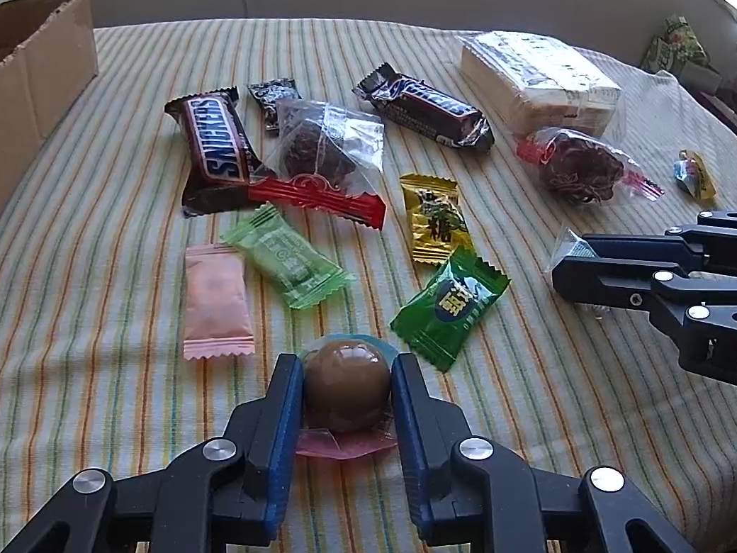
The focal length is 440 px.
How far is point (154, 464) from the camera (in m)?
0.10
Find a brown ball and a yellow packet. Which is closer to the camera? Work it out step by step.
Brown ball: pixel (346, 373), depth ~ 11.2 cm
Yellow packet: pixel (436, 217), depth ~ 17.3 cm
Depths: 11.2 < 17.3
Closer to the camera: brown ball
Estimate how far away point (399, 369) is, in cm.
11.0
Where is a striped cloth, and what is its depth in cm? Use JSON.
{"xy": [62, 371], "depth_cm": 11.4}
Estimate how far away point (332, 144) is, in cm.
16.7
